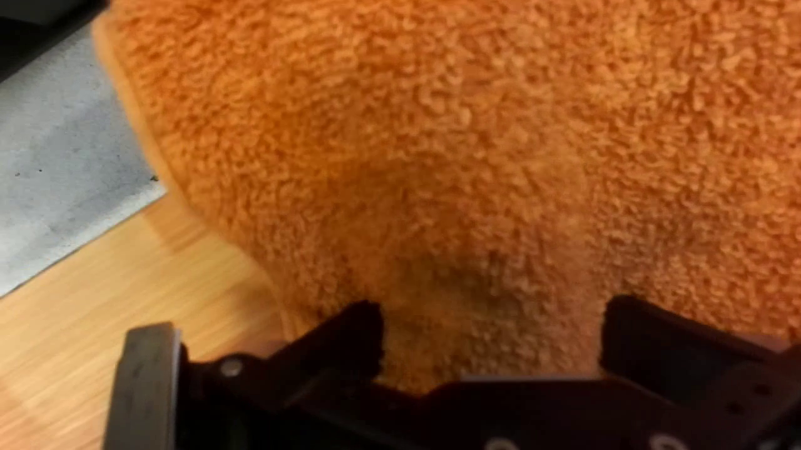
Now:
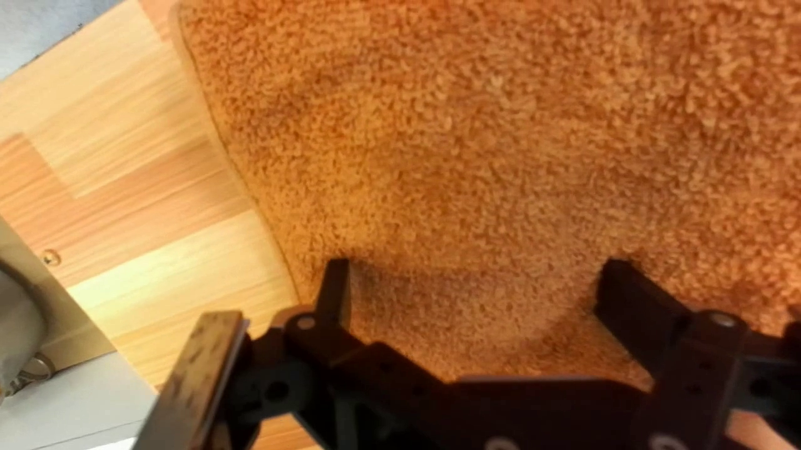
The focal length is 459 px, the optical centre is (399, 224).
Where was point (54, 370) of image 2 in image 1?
out of view
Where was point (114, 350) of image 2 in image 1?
out of view
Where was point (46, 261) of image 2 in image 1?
out of view
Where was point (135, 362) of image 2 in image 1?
out of view
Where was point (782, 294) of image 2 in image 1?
out of view
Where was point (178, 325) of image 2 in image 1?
out of view
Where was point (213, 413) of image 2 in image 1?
on the gripper
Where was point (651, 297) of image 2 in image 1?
moved
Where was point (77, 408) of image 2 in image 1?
out of view
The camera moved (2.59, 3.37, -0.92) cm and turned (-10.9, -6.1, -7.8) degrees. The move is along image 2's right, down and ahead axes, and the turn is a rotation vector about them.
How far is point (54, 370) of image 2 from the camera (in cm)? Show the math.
Same point in image 1: out of view, so can't triangulate
Depth by eye ~ 36.6 cm
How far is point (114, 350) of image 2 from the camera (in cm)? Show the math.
Same point in image 1: out of view, so can't triangulate
Depth by eye ~ 35.7 cm
